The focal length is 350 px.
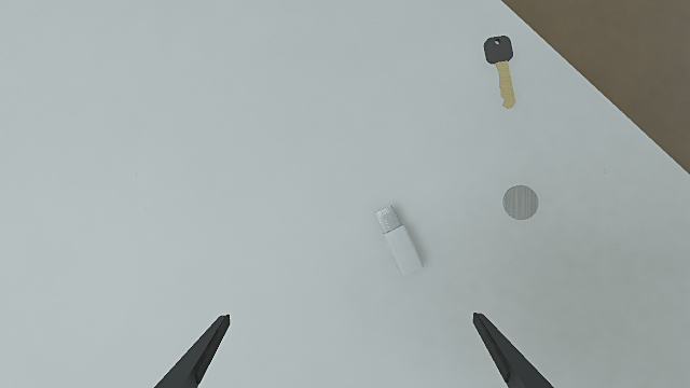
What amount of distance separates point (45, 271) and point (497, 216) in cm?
30.6

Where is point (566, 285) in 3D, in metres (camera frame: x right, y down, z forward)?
(0.151, 0.062, 0.239)

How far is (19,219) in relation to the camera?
0.772 ft

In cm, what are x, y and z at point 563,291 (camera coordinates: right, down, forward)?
(14.8, 6.6, 23.8)

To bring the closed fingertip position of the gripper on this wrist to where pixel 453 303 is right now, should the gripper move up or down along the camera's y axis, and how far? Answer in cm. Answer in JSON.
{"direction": "down", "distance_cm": 2.9}

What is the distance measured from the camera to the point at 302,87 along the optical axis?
0.806 ft

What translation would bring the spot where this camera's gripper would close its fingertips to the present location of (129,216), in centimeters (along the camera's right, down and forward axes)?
(-14.7, -2.9, 11.1)

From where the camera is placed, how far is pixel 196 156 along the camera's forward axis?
241mm

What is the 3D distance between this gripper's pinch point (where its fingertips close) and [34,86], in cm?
27.4

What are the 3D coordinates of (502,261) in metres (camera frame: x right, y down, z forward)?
(0.108, 0.046, 0.239)

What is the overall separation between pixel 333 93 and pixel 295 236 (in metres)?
0.103

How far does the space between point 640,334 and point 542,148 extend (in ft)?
0.462

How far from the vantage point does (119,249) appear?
23.5cm

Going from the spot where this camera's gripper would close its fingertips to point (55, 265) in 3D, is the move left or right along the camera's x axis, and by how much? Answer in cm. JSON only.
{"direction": "left", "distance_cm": 19.5}

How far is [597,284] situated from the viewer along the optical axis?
23.9cm

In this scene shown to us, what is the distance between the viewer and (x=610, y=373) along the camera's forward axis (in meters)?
0.235

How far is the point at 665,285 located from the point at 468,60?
0.673 ft

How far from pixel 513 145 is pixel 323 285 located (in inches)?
6.46

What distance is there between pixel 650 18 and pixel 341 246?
60.0cm

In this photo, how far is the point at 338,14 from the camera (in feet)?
0.821

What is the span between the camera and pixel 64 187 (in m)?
0.237

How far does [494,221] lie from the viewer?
241 mm
